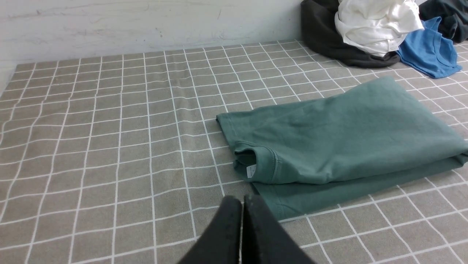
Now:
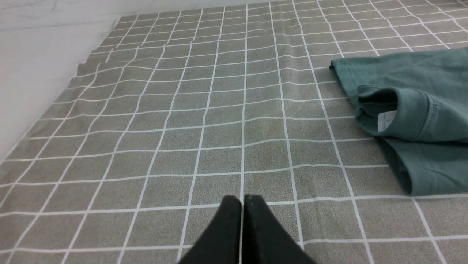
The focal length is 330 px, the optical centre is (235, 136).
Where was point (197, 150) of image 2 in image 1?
[114, 204]
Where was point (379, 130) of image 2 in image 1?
[248, 177]
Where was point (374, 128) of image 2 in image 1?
[245, 175]
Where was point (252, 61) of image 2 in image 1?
[153, 114]
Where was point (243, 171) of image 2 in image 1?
[154, 219]
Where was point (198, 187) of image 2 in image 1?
[118, 238]
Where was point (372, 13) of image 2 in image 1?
[247, 65]
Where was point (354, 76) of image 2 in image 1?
[233, 128]
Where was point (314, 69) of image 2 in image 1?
[205, 120]
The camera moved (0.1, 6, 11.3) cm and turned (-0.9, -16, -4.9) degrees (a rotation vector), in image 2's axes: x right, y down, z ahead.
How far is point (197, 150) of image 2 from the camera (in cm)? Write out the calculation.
Match in image 1: (114, 204)
Lens distortion: small
With the camera's turn undone = (114, 204) rotated by (0.9, 16, 4.9) degrees = (207, 189)
Parallax in y = 189 - 150 = 39 px
Pixels from centre = 189 - 136 = 53 px
Depth = (focal length * move down - pixels from centre * move ahead) / parallax = (330 * 6 - 53 * 11.3) / 39 = (1980 - 598.9) / 39 = 1381.1 / 39 = 35.4 cm
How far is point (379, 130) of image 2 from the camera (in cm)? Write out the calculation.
Match in image 1: (248, 177)
Lens distortion: small
With the camera's turn undone = (248, 177) rotated by (0.9, 16, 4.9) degrees = (340, 179)
Parallax in y = 179 - 130 = 49 px
Pixels from centre = 179 - 136 = 43 px
Depth = (focal length * move down - pixels from centre * move ahead) / parallax = (330 * 6 - 43 * 11.3) / 49 = (1980 - 485.9) / 49 = 1494.1 / 49 = 30.5 cm
